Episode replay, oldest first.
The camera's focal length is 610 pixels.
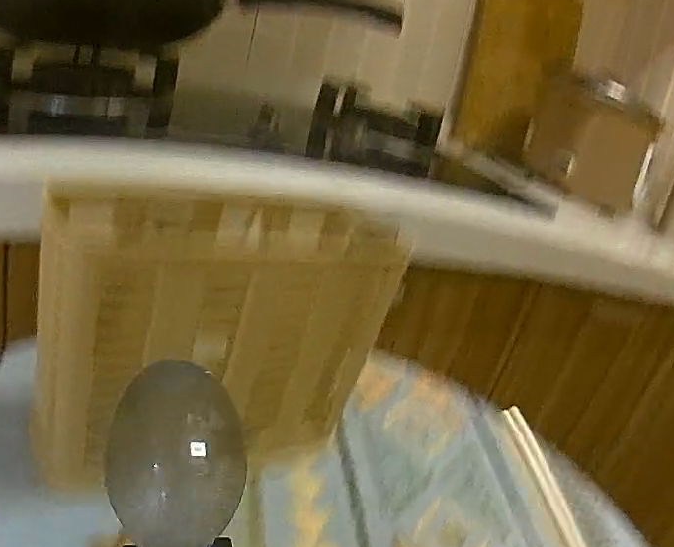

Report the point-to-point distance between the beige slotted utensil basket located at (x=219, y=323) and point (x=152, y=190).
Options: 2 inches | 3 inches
3 inches
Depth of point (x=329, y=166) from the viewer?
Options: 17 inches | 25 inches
25 inches
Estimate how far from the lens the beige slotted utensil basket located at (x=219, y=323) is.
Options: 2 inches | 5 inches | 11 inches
11 inches
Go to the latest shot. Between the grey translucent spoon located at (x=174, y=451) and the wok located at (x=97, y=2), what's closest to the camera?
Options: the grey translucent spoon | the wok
the grey translucent spoon
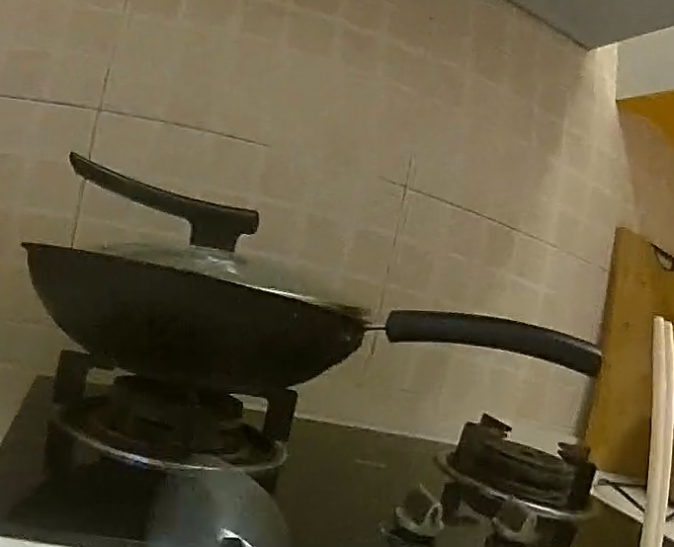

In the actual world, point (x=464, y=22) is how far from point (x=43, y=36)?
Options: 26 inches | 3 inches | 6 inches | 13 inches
26 inches
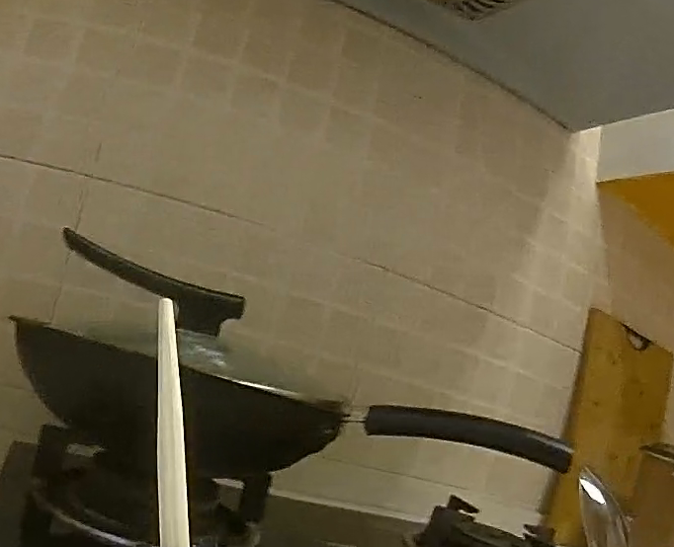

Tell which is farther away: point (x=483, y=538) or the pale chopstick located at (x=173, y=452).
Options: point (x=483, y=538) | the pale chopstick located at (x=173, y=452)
point (x=483, y=538)
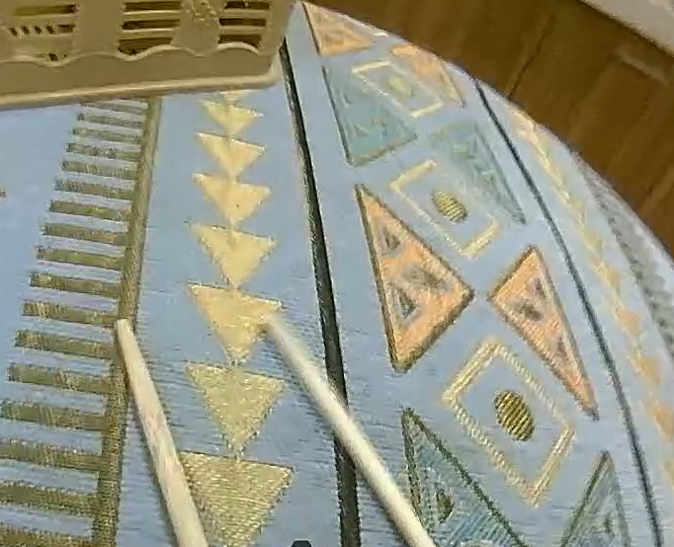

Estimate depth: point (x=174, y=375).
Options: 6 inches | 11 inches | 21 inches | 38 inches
6 inches
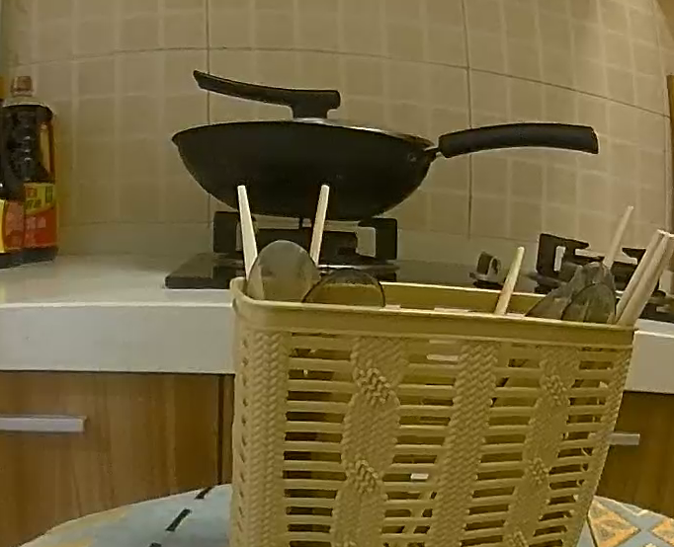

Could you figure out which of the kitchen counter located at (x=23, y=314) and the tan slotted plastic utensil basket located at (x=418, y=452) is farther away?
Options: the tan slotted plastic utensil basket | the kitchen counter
the kitchen counter
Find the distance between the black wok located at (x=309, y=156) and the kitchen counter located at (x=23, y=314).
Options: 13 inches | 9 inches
13 inches
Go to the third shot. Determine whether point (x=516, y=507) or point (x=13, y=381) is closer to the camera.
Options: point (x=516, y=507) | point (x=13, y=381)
point (x=13, y=381)
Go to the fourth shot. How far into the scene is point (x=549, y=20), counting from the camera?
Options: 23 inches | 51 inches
23 inches
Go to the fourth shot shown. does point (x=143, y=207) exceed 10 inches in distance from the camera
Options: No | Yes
No
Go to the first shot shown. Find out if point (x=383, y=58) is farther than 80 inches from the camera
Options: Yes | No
No
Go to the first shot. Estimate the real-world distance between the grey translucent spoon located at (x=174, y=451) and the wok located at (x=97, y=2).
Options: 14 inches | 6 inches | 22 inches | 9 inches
22 inches
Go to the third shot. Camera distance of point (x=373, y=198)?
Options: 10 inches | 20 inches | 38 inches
38 inches
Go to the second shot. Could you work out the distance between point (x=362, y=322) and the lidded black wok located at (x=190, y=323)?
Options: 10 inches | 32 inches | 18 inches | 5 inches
5 inches
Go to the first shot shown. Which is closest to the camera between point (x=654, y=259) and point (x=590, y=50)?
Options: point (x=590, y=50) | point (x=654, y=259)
point (x=654, y=259)
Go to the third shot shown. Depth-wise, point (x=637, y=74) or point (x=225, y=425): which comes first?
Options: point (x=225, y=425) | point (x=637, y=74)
point (x=225, y=425)
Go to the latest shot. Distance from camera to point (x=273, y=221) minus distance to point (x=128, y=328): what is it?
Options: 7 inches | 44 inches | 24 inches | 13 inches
13 inches
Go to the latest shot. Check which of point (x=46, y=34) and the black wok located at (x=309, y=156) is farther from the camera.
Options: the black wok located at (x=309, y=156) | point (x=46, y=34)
point (x=46, y=34)
